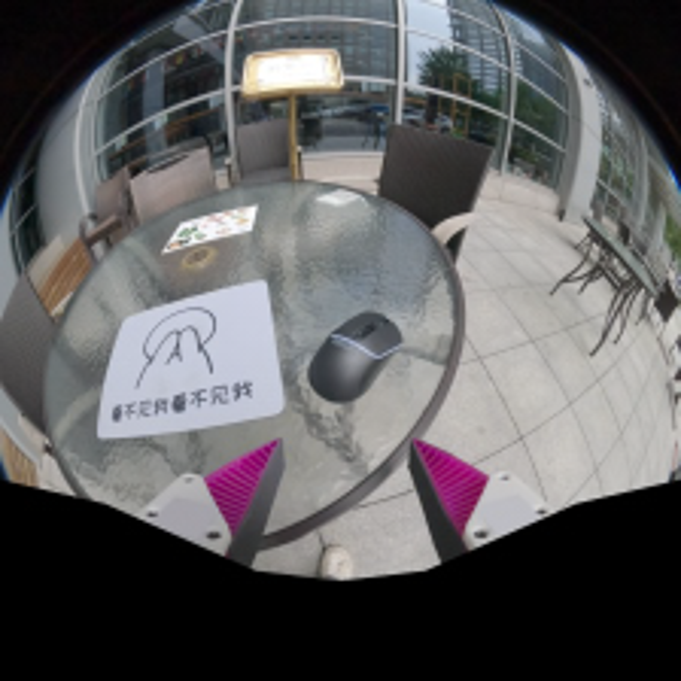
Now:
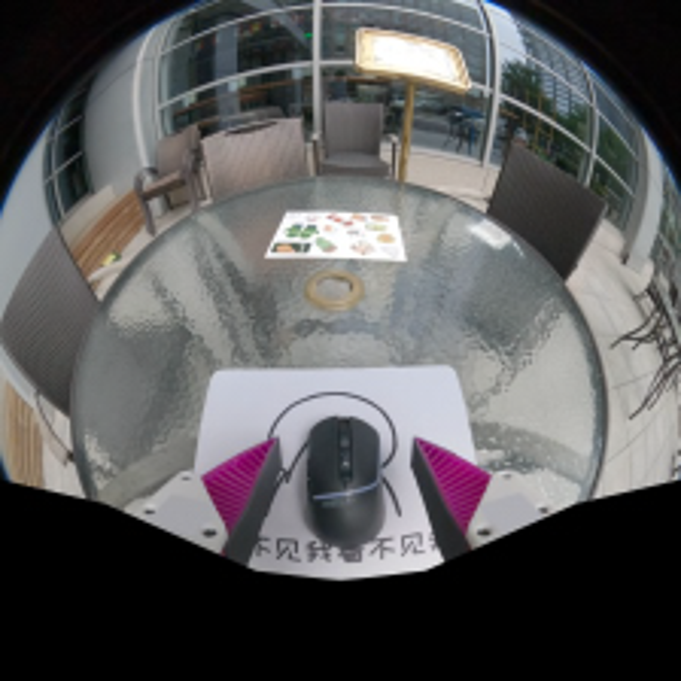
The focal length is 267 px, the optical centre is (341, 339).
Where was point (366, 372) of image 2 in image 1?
[205, 296]
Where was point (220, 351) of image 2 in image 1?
[129, 310]
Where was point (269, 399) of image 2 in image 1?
[149, 324]
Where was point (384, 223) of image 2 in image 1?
[245, 212]
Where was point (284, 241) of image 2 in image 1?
[174, 241]
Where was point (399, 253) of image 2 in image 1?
[248, 227]
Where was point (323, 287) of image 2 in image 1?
[189, 259]
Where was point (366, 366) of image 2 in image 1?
[206, 293]
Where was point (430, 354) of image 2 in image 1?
[251, 277]
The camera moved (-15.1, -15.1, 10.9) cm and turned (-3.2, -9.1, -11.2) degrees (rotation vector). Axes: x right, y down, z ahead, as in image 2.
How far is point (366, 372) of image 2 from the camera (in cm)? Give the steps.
Match in image 1: (205, 296)
Lens distortion: too large to triangulate
Depth by eye ≈ 26.9 cm
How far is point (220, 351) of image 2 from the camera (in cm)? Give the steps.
Match in image 1: (129, 310)
Lens distortion: too large to triangulate
Depth by eye ≈ 28.8 cm
